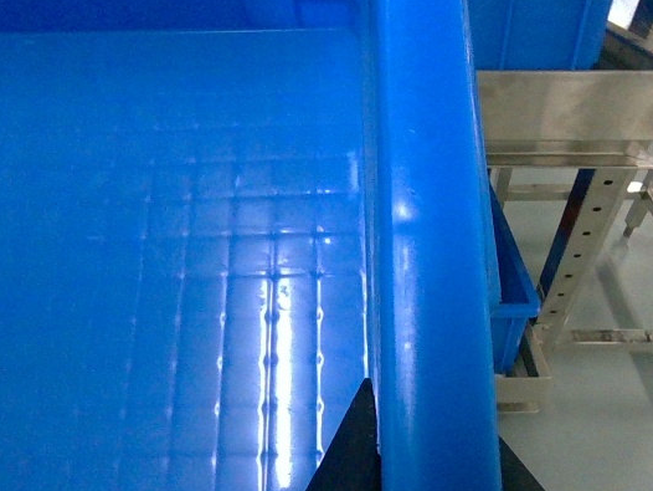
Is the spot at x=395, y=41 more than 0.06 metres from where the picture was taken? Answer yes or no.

yes

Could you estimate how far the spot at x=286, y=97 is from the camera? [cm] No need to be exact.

~28 centimetres

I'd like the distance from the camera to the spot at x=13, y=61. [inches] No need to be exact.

~12 inches

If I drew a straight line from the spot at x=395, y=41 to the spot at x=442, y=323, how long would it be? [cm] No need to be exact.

~5 centimetres

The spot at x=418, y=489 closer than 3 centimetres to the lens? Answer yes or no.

no

